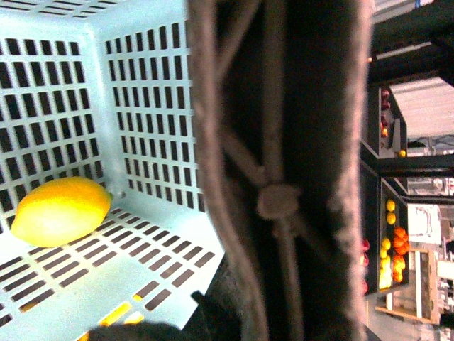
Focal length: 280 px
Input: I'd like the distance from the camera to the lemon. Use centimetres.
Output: 25 cm
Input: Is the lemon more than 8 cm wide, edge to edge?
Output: no
